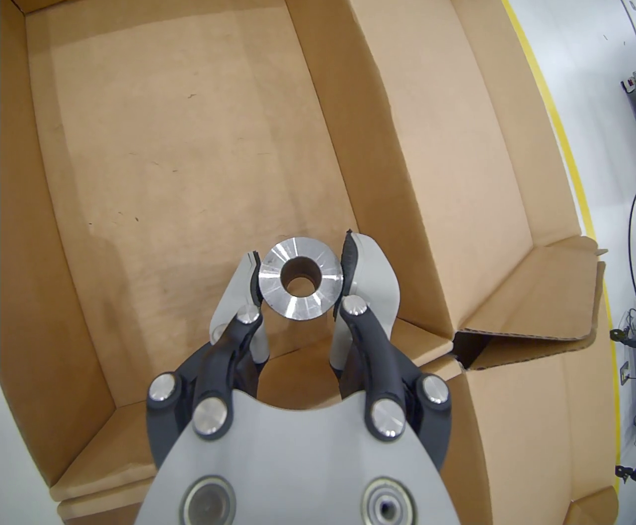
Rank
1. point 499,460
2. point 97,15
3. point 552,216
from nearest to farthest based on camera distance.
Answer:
point 499,460 → point 97,15 → point 552,216

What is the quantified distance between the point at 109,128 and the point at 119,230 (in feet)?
0.238

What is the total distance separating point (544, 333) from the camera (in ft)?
0.361

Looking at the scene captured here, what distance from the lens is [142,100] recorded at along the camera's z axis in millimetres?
162

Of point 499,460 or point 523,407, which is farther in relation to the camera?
point 523,407

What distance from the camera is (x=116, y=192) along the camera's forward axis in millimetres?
157

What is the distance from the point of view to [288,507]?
0.141 feet

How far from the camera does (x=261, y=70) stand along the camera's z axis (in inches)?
7.02

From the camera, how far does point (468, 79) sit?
0.675 feet

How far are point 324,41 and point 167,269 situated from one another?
0.624 feet

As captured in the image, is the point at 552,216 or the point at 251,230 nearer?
the point at 251,230

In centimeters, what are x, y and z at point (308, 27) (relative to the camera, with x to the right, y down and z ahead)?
(-0.1, -16.5, 16.4)

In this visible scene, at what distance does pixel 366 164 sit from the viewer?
15.5 cm

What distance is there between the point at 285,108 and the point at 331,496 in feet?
0.697

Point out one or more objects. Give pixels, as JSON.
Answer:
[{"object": "metal ring", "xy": [303, 304]}]

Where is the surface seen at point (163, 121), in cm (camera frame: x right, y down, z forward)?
(-10.5, -9.3, 16.4)

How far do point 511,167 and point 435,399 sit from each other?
0.278 m

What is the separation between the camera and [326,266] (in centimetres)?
11.2
